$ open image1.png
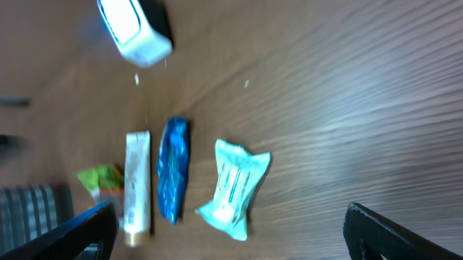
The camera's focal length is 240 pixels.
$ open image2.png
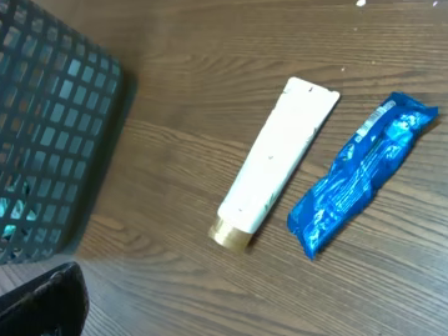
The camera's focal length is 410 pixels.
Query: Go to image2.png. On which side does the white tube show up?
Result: right
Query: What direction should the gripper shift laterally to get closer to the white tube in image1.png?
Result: left
